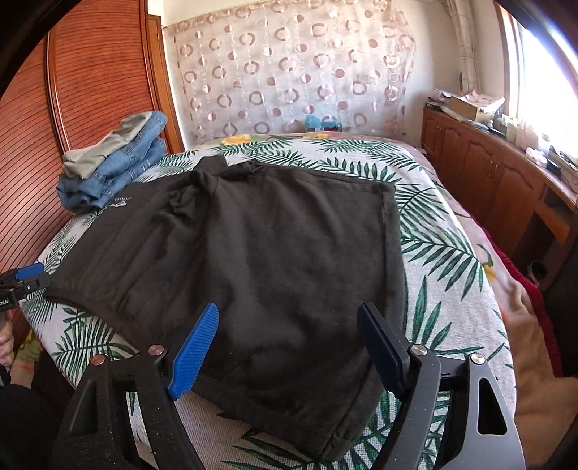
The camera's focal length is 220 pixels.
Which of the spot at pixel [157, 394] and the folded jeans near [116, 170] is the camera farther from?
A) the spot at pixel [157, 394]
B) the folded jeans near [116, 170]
B)
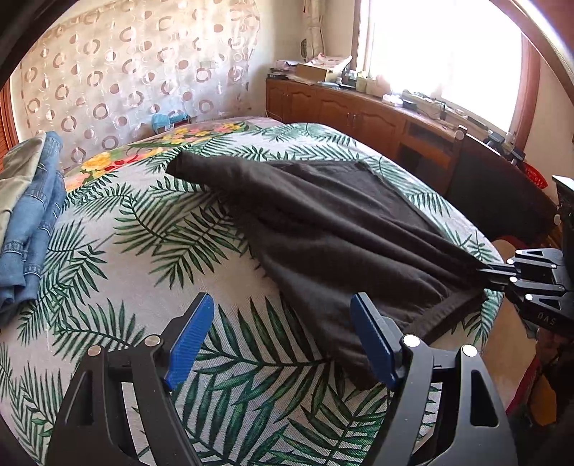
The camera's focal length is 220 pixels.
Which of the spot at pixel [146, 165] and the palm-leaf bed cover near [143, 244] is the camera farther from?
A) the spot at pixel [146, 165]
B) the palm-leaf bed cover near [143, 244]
A)
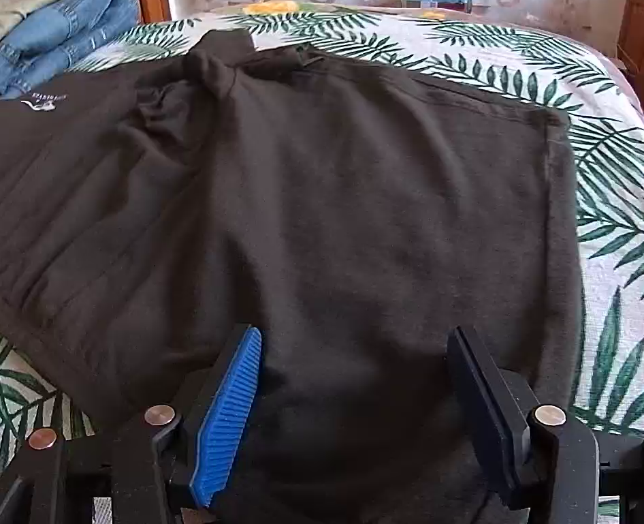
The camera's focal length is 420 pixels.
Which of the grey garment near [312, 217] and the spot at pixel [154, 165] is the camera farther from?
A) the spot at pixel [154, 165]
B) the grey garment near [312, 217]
A)
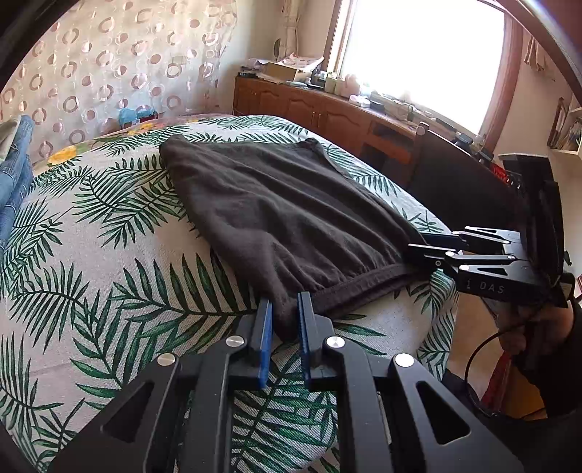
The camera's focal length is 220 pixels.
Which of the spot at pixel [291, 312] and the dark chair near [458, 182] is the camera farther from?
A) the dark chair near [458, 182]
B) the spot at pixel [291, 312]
A)
